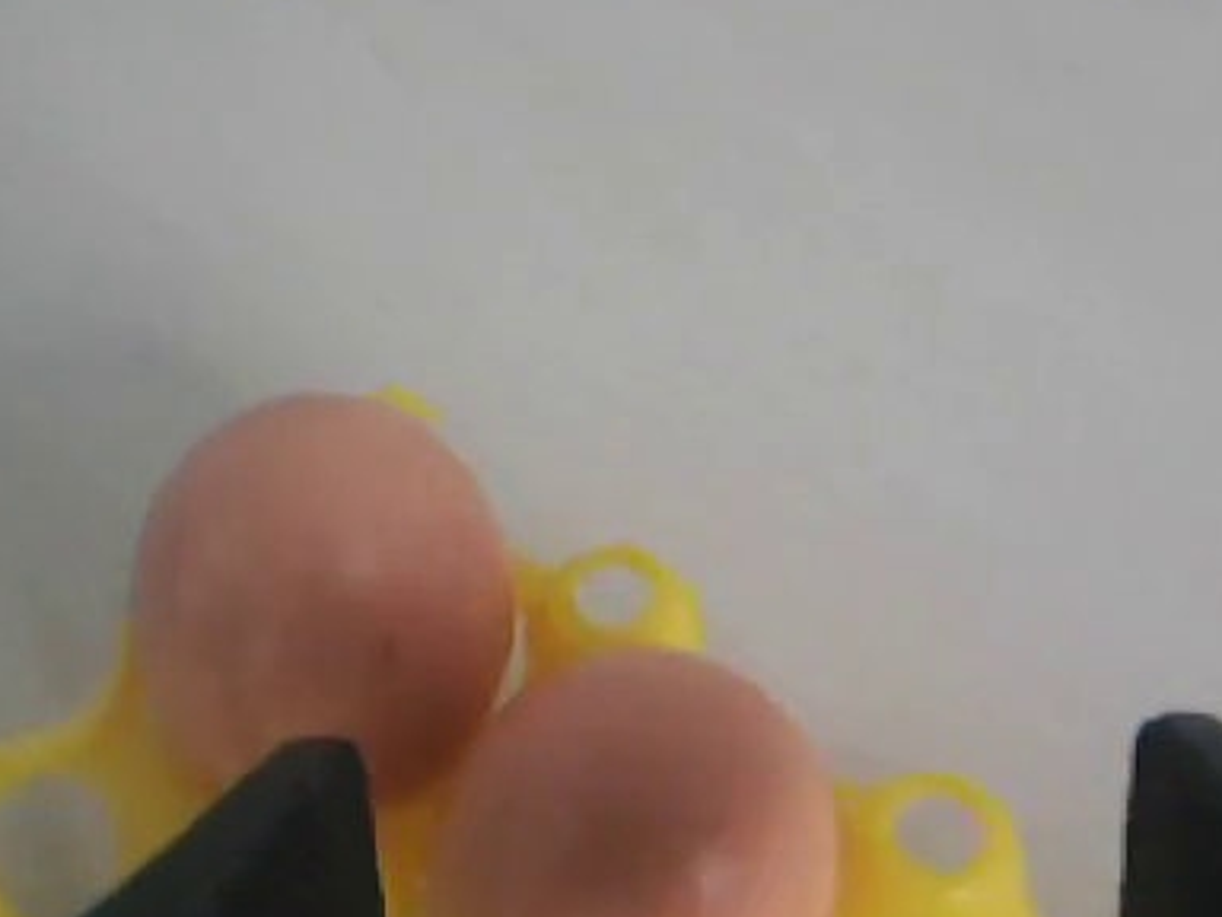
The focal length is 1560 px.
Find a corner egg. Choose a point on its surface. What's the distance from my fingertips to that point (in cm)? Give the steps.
Where the fingertips would meet: at (746, 846), depth ≈ 12.0 cm
Corner egg: at (319, 593), depth ≈ 16.7 cm
Ahead = object depth - fingertip depth = 16.7 - 12.0 = 4.7 cm
Right of the fingertips ≈ -4.5 cm
Down from the fingertips ≈ -1.4 cm
Straight-line distance = sqrt(ahead^2 + right^2 + down^2) = sqrt(4.7^2 + (-4.5)^2 + (-1.4)^2) = 6.7 cm
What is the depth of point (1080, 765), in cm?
22.6
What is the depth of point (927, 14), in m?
0.315
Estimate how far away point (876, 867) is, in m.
0.175
